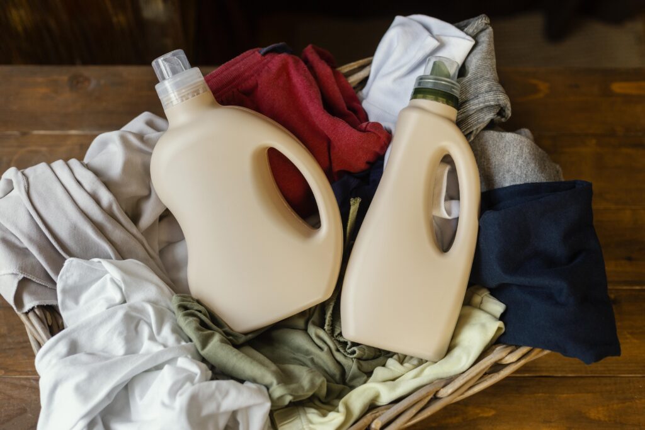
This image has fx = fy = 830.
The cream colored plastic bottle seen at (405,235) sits 78.2 cm from the camera.
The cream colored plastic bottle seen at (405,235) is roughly 10.7 cm across.
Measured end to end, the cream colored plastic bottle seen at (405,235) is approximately 27.9 cm.
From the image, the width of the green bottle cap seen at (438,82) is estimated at 4.3 cm.
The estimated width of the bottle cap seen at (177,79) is 4.8 cm.
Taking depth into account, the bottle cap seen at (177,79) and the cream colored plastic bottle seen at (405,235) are 26.0 cm apart.
